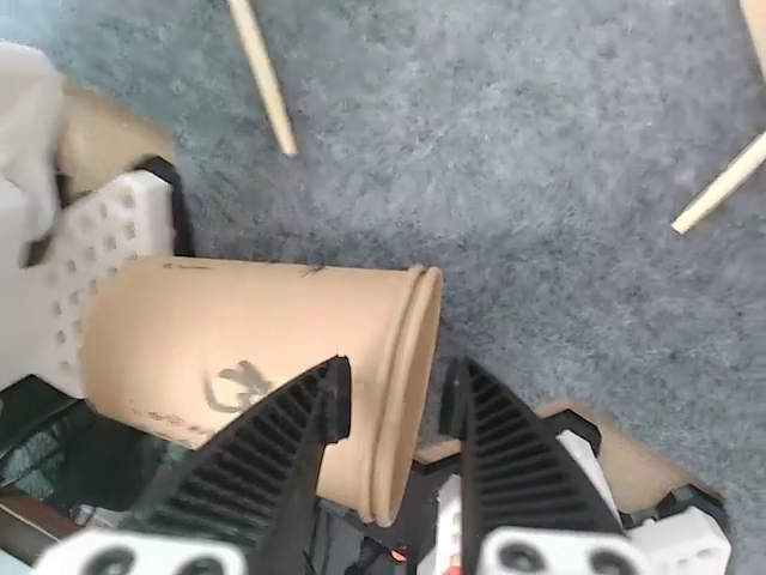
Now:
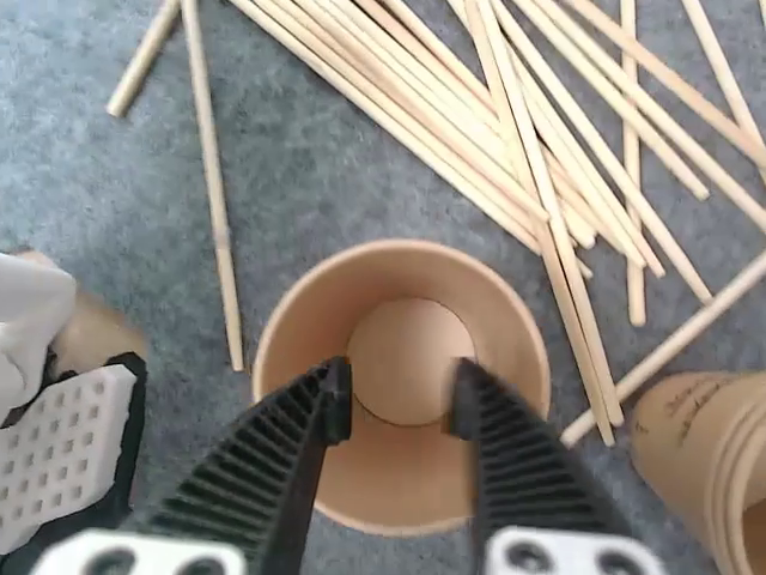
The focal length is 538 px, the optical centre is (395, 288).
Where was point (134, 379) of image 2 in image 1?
[168, 187]
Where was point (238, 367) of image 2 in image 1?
[289, 149]
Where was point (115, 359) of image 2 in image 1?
[137, 167]
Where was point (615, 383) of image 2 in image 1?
out of view
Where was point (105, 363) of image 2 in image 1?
[127, 173]
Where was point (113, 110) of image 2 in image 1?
out of view
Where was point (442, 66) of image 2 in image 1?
out of view
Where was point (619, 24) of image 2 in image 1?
out of view
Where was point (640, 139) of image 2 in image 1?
out of view
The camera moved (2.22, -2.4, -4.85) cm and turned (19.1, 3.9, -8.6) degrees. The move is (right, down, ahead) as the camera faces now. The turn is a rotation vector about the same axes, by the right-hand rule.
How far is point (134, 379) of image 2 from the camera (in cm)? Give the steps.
Match in image 1: (168, 187)
Lens distortion: small
With the camera's turn undone = (168, 187) rotated by (-19.1, -3.9, 8.6) degrees = (132, 331)
Shift in y = 331 - 379 = -48 px
Pixels from centre = 331 - 288 = 43 px
Depth = (focal length * move down - pixels from centre * move ahead) / shift = (538 * (-2.4) - 43 * (-4.85)) / (-48) = (-1291.2 - (-208.55)) / (-48) = -1082.65 / (-48) = 22.6 cm
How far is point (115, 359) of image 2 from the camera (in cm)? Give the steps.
Match in image 1: (137, 167)
Lens distortion: small
With the camera's turn undone = (137, 167) rotated by (-19.1, -3.9, 8.6) degrees = (107, 307)
Shift in y = 307 - 359 = -52 px
Pixels from centre = 307 - 288 = 19 px
Depth = (focal length * move down - pixels from centre * move ahead) / shift = (538 * (-2.4) - 19 * (-4.85)) / (-52) = (-1291.2 - (-92.15)) / (-52) = -1199.05 / (-52) = 23.1 cm
